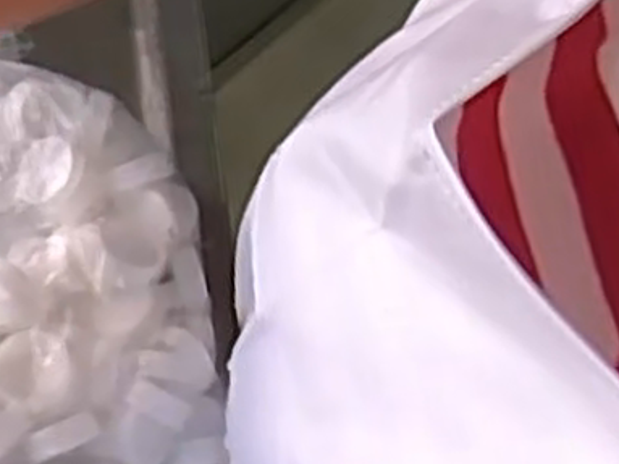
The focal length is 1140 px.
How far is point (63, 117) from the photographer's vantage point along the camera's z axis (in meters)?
0.501

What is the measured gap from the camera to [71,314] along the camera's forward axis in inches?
18.82

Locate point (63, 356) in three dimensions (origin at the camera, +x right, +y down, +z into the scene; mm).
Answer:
(-99, 51, 456)

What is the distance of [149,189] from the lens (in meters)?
0.504

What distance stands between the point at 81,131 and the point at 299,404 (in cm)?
22.4

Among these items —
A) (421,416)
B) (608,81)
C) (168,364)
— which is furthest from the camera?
(168,364)

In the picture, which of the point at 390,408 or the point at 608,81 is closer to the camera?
the point at 608,81

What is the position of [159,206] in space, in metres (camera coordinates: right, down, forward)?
(-0.066, -0.011, 0.502)

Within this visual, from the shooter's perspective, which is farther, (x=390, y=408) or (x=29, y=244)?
(x=29, y=244)

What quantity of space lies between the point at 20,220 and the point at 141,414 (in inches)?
4.34

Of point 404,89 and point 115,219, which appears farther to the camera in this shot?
point 115,219

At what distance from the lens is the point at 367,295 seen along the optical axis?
0.953 ft

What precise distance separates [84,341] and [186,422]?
2.13 inches

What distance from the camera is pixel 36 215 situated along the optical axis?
501 millimetres

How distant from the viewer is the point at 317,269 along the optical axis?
1.021 feet

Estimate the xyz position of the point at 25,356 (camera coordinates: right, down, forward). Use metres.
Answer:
(-0.115, 0.051, 0.455)

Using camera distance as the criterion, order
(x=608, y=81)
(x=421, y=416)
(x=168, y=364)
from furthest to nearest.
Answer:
1. (x=168, y=364)
2. (x=421, y=416)
3. (x=608, y=81)

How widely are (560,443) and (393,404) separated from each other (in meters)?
0.052

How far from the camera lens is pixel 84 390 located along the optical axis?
457 mm

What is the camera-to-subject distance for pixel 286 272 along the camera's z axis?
329 millimetres

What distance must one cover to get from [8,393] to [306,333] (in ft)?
0.585

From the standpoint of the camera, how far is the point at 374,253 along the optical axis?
0.287 meters

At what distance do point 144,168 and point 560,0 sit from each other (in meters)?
0.296
